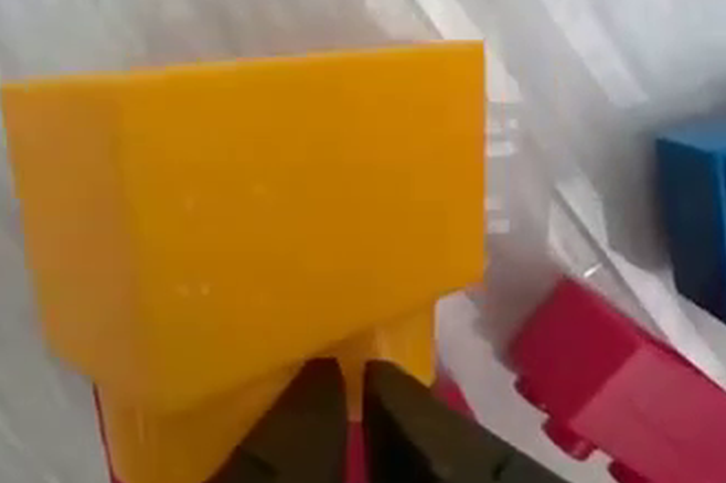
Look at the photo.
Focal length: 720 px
> In the photo, does the yellow block at <252, 212> lie right or left of the red block at <643, 406>?
left
> I'm curious, is the yellow block at <252, 212> wider than 2 centimeters?
yes
> Within the camera frame, is the red block at <643, 406> situated up or down from the yellow block at <252, 212>?
down
